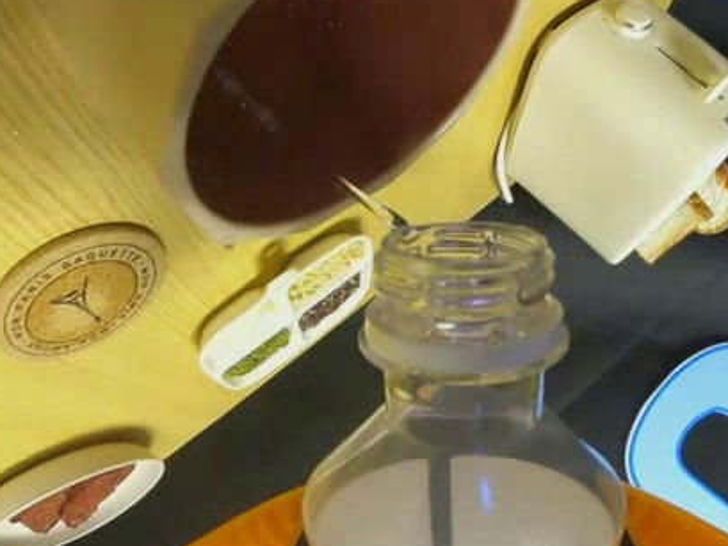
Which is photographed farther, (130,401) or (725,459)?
(725,459)

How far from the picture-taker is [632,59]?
1.112 ft

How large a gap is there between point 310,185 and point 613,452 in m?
0.644

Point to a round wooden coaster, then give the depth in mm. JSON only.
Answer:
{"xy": [77, 289], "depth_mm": 237}

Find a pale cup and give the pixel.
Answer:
(282,31)

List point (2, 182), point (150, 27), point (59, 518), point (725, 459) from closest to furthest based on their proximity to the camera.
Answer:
point (150, 27), point (2, 182), point (59, 518), point (725, 459)

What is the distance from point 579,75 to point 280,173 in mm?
323

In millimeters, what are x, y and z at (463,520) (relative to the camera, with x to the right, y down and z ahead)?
(15, 48, 89)

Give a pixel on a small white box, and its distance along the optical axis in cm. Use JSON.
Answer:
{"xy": [636, 125], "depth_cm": 34.5}

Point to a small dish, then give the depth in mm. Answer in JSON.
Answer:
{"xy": [66, 502], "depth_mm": 360}

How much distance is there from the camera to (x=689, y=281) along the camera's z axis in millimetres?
670

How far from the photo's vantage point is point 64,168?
18.9cm

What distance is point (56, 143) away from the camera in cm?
17.6

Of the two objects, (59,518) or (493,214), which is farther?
(493,214)

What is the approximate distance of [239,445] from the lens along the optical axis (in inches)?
25.41

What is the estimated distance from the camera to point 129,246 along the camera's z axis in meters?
0.246

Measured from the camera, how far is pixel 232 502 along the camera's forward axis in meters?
0.625

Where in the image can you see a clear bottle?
(463, 521)

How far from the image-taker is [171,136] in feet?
0.217

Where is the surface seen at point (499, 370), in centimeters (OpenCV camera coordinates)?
(2.1, 1.8, 8.9)

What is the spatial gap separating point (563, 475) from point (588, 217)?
1.342ft

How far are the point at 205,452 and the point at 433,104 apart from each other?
63.5 centimetres
